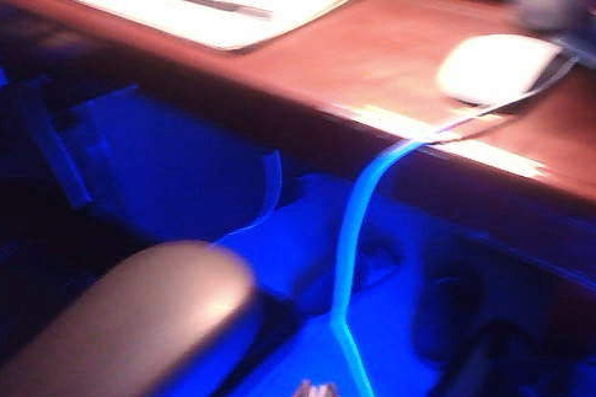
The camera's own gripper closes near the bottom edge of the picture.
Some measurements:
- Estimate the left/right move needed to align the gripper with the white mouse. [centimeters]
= right: 9.8
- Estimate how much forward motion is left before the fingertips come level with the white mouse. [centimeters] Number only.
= 35.2
